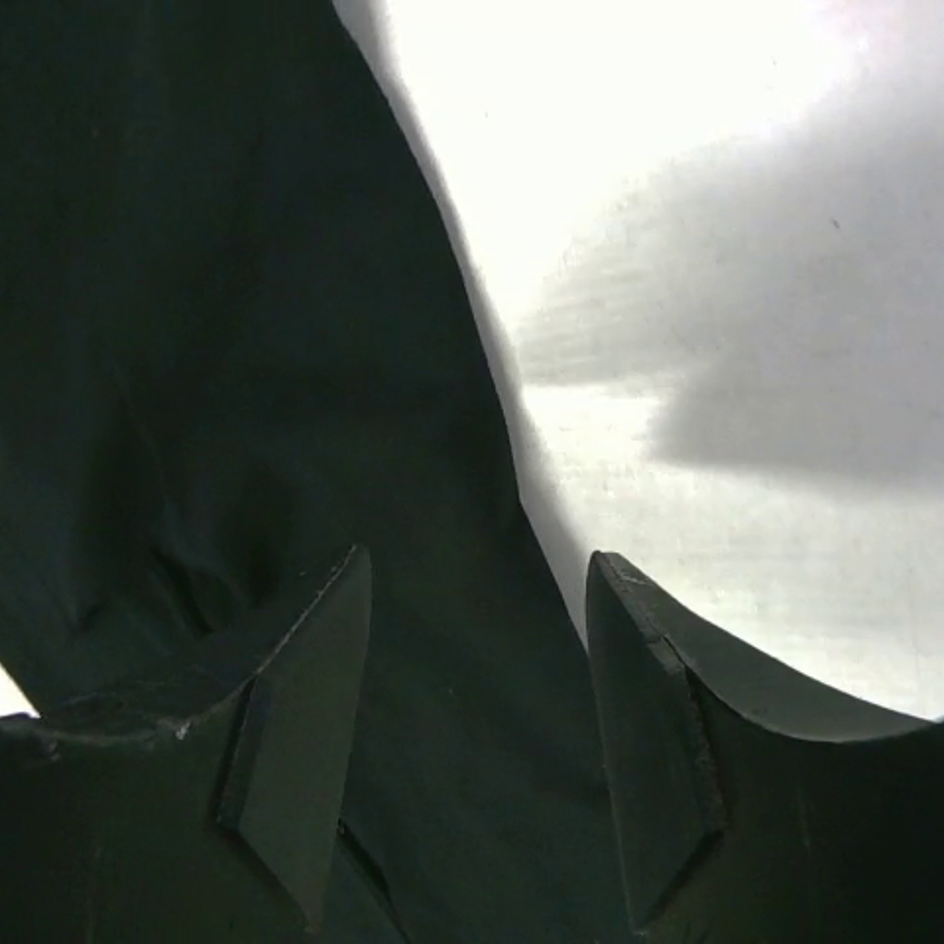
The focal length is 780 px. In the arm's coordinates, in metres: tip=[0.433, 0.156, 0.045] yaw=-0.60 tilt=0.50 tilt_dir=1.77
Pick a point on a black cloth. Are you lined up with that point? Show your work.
Black cloth: at (177, 364)
Where the gripper would land: (538, 468)
Gap right in the image: about -0.096 m
Gap up in the image: about 0.013 m
Image right, in the arm's axes = (cos(yaw), sin(yaw)) = (cos(-0.60), sin(-0.60)) = (0.825, -0.565)
Image up, in the arm's axes = (-sin(yaw), cos(yaw)) = (0.565, 0.825)
Move = gap right * image right + gap up * image up = -0.096 * (0.825, -0.565) + 0.013 * (0.565, 0.825) = (-0.072, 0.065) m
Target = tip + move = (0.433, 0.156) + (-0.072, 0.065) = (0.361, 0.221) m
Length of the move = sqrt((-0.072)^2 + 0.065^2) = 0.097 m
Lined up (within 0.02 m)? 0.097 >= 0.02, so no
